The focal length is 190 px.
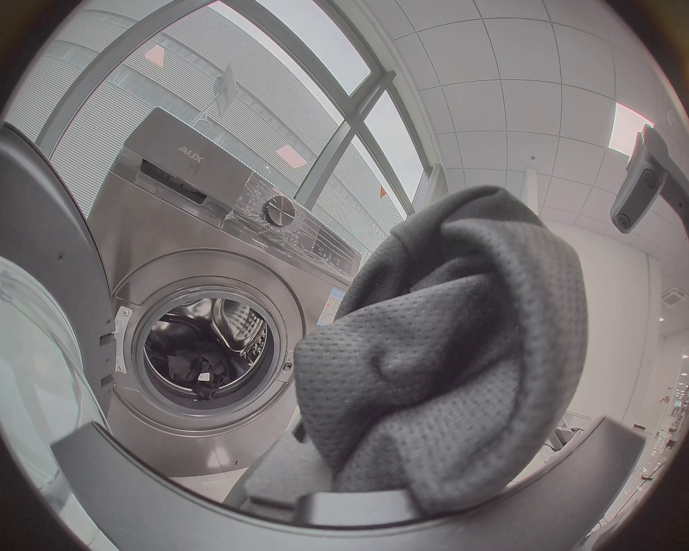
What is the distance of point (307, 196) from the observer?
3.575ft

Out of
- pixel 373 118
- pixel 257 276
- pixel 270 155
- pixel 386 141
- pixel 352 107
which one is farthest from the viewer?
pixel 386 141

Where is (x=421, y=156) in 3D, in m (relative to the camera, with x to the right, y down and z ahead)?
(1.044, -1.615, 2.175)

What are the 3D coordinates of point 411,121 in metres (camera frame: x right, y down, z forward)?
(0.811, -1.872, 1.784)

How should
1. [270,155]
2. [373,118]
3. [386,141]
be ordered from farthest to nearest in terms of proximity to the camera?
[386,141]
[373,118]
[270,155]

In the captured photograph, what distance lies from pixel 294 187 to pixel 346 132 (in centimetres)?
57.0

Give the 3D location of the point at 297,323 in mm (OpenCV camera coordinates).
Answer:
(-118, 122, 450)

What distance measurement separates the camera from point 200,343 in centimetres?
48.3

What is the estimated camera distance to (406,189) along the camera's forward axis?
214.9cm

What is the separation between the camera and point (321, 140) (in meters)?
1.21

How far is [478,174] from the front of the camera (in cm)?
206.7

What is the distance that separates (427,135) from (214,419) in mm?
2987

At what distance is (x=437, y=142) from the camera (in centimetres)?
193.3

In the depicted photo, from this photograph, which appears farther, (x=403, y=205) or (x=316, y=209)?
(x=403, y=205)

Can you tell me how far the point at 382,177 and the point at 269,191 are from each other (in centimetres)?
175.1

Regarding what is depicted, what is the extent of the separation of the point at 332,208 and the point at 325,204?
3.40 inches

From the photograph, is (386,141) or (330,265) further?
(386,141)

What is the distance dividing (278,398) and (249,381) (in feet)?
0.31

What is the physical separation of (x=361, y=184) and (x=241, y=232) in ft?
4.99

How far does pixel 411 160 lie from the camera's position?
2.07 meters

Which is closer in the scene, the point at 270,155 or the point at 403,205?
the point at 270,155

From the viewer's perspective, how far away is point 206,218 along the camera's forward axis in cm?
25.2

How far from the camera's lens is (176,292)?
0.25 meters
